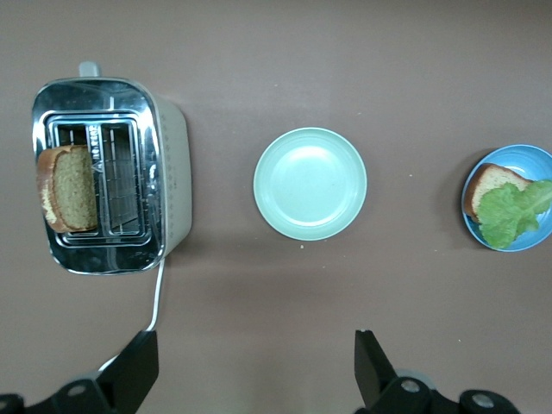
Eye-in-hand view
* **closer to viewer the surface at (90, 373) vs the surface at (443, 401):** surface at (443, 401)
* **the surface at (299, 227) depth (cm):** 60.9
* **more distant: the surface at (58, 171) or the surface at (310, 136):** surface at (310, 136)
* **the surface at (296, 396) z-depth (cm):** 67.1
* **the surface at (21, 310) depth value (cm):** 62.0
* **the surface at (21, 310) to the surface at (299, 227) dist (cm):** 54.3
